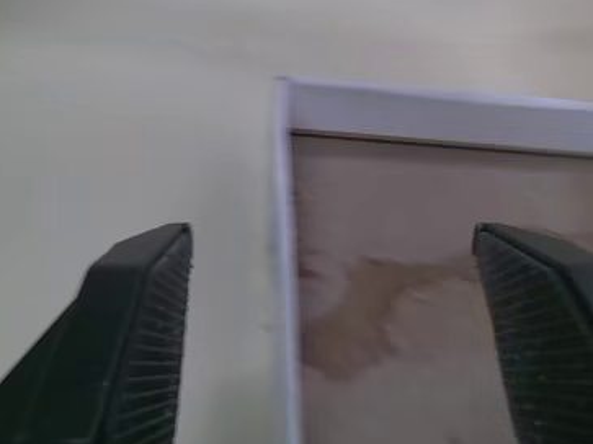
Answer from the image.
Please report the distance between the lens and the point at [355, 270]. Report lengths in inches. It's roughly 5.7 in from the lens.
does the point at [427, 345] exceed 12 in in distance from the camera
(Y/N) N
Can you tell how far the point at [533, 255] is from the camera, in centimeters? Depth: 8.4 cm.
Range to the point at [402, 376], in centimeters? About 13.3 cm.
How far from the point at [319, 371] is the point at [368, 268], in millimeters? ~27 mm
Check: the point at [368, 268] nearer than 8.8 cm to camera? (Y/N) N
